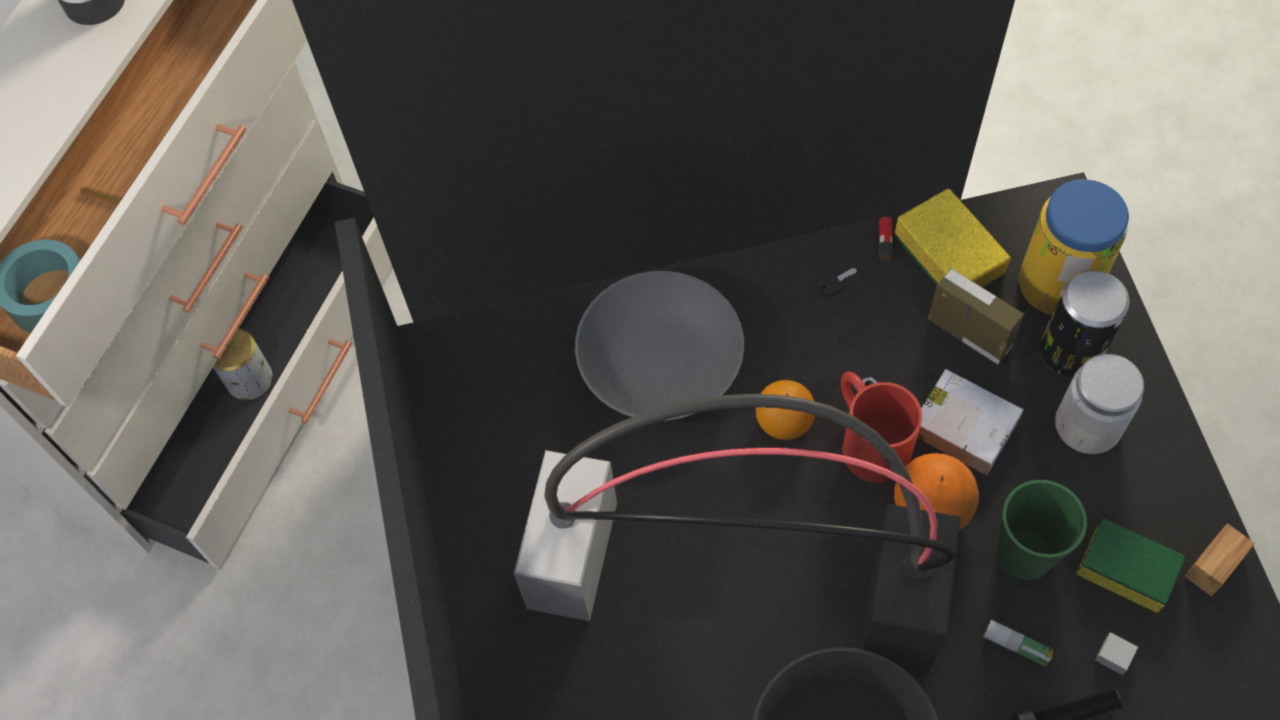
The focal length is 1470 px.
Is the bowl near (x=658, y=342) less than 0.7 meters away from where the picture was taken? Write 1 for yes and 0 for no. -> 0
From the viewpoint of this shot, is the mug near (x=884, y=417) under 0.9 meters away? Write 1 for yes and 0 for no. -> 0
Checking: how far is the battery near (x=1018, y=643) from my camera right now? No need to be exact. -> 1.4 meters
